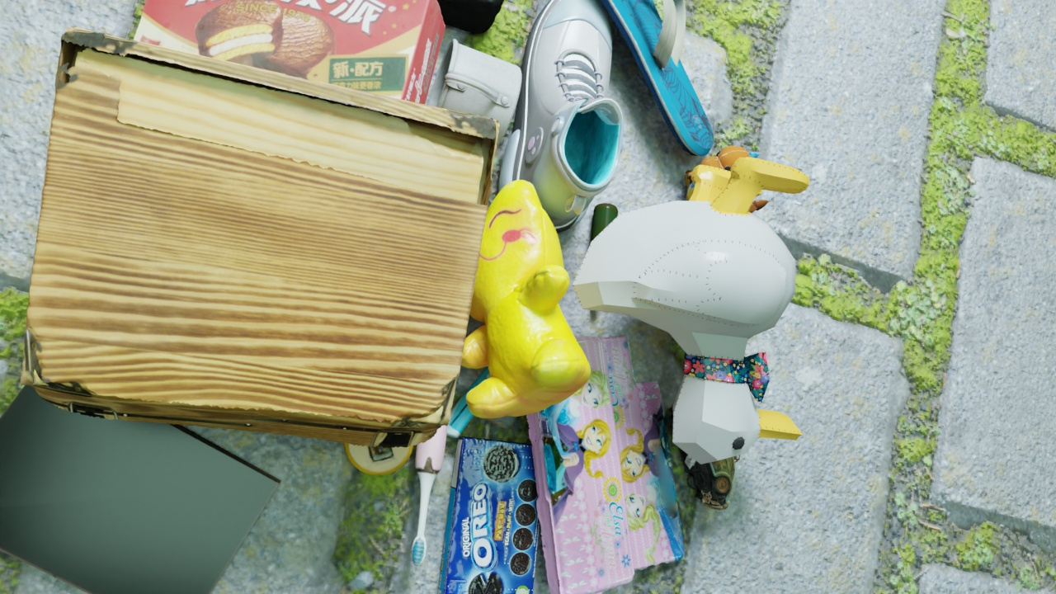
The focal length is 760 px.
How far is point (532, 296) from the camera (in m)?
0.60
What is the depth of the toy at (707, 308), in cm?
67.1
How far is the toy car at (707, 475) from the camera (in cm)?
74.9
